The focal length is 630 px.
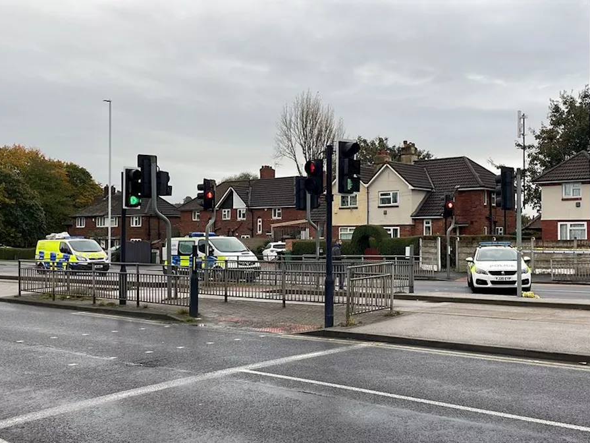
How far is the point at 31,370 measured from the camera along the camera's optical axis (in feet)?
28.7

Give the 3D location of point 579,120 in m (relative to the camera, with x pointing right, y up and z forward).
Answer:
(25.52, 9.00, 55.24)

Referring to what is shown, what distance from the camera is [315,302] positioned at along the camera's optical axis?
1538 cm

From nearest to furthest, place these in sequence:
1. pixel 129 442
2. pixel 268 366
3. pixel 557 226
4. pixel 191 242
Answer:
1. pixel 129 442
2. pixel 268 366
3. pixel 191 242
4. pixel 557 226

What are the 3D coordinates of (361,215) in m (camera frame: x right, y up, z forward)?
(5.58, 0.47, 52.18)

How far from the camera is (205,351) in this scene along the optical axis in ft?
33.1

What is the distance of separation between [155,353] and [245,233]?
172 feet

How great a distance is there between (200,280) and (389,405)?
35.8ft

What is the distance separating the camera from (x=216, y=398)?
6972mm

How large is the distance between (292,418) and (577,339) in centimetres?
614

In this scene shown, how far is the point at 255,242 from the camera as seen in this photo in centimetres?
5267

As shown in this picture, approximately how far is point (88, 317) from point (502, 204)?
11.7 m

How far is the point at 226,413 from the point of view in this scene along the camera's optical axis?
6.36 metres

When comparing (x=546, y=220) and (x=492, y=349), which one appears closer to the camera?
(x=492, y=349)

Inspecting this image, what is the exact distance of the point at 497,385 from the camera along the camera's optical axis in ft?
24.2

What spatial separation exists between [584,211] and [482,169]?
12537mm

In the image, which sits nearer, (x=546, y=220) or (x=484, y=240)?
(x=484, y=240)

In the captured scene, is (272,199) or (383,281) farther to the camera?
(272,199)

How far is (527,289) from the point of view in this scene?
19086mm

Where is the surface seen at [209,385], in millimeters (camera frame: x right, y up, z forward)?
(-1023, -1971, 7625)

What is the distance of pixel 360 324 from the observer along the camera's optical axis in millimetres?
12212

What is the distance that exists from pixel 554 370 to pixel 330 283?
4.75 m

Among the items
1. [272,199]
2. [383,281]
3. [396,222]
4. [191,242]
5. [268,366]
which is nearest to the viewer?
[268,366]
